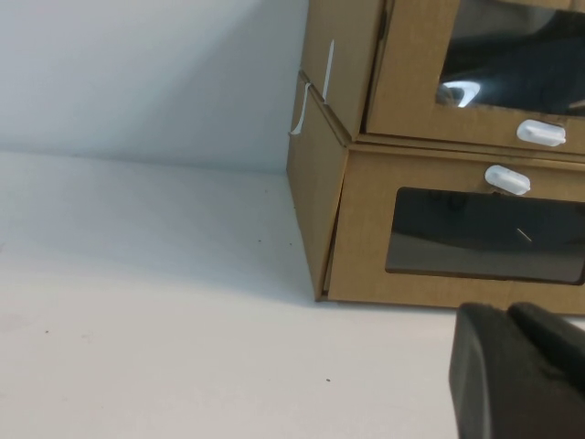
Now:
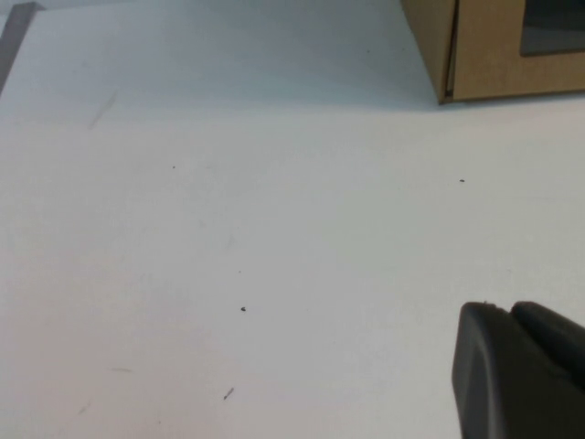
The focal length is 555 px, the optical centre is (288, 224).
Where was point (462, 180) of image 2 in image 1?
[328, 379]
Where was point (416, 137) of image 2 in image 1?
[292, 330]
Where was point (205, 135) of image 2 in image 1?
[87, 301]
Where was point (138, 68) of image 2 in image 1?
[33, 221]
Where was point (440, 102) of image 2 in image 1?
[316, 300]
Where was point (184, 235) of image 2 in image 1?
[41, 409]
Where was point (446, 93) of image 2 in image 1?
[322, 292]
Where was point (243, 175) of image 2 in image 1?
[119, 348]
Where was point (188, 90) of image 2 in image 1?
[80, 251]
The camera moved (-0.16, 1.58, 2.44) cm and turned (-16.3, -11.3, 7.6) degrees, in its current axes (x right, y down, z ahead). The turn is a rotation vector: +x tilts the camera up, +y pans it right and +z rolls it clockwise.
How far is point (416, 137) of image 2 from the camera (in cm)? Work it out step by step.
In image 1: (292, 330)
Lens distortion: small
Corrected for the turn = (292, 330) rotated by (16.3, 11.3, -7.6) degrees = (406, 162)
Parallax in y = 162 - 137 = 25 px
Pixels from centre = 162 - 224 = -62 px
Depth = (focal length * move down - pixels from centre * move ahead) / parallax = (555 * 1.58 - (-62) * 2.44) / 25 = (876.9 - (-151.28)) / 25 = 1028.18 / 25 = 41.1 cm
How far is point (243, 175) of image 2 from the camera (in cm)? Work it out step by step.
In image 1: (119, 348)
Lens distortion: small
Corrected for the turn = (119, 348) rotated by (16.3, 11.3, -7.6) degrees = (243, 199)
Parallax in y = 199 - 175 = 24 px
Pixels from centre = 199 - 224 = -25 px
Depth = (focal length * move down - pixels from centre * move ahead) / parallax = (555 * 1.58 - (-25) * 2.44) / 24 = (876.9 - (-61)) / 24 = 937.9 / 24 = 39.1 cm
